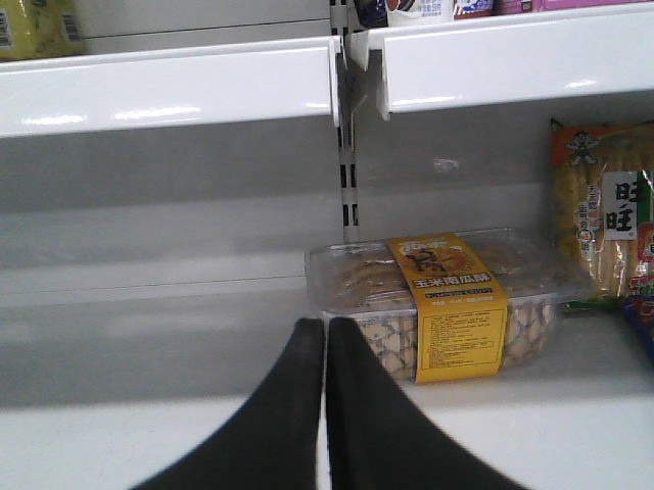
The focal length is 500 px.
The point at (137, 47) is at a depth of 556 mm.
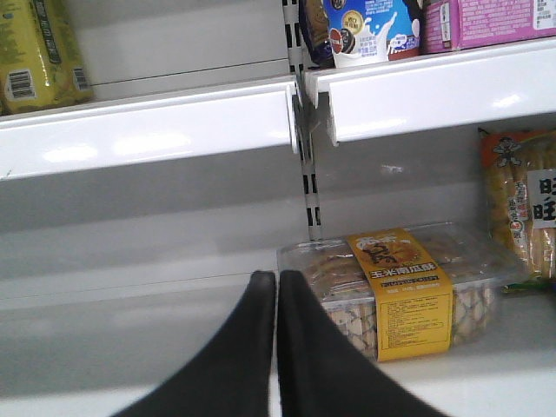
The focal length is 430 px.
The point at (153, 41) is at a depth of 573 mm.
